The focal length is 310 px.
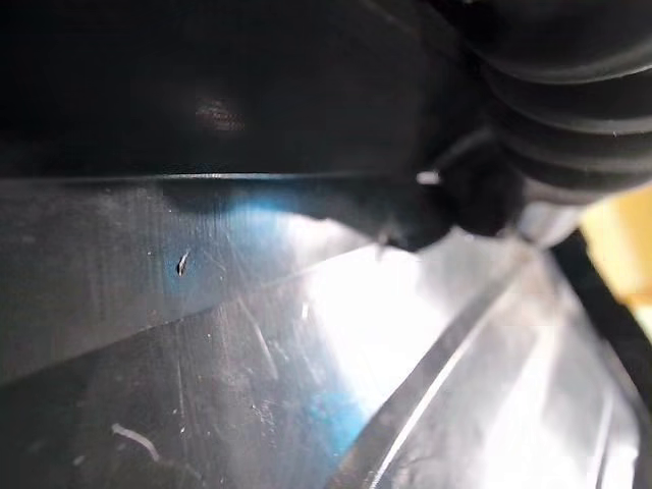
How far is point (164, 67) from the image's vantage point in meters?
0.05

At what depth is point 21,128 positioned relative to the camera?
5.4cm

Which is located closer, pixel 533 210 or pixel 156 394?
pixel 156 394

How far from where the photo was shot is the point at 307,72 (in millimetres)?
64

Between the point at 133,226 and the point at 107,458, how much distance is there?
0.158 feet

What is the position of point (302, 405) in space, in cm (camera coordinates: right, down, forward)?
(-0.9, 4.0, 8.2)

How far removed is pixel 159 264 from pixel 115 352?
0.80 inches

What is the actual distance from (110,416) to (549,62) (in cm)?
10.6

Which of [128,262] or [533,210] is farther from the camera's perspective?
[533,210]

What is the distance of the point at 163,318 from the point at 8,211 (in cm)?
3.5

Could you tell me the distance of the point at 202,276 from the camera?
76 mm

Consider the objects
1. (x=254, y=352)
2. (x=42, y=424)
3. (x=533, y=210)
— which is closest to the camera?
(x=42, y=424)

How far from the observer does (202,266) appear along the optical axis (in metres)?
0.08

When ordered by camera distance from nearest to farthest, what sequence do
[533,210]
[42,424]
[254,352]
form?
[42,424] → [254,352] → [533,210]

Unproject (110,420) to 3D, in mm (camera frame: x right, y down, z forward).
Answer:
(-45, 33, 60)

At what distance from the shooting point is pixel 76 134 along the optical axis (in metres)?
0.06

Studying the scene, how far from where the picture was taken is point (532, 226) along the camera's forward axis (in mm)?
104

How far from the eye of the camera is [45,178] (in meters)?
0.06

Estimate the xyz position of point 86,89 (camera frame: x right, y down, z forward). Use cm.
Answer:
(-4.3, -2.9, 5.3)

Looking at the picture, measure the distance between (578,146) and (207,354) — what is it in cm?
9.5

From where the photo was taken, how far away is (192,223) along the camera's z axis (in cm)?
7.7

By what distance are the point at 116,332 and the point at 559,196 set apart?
116 millimetres
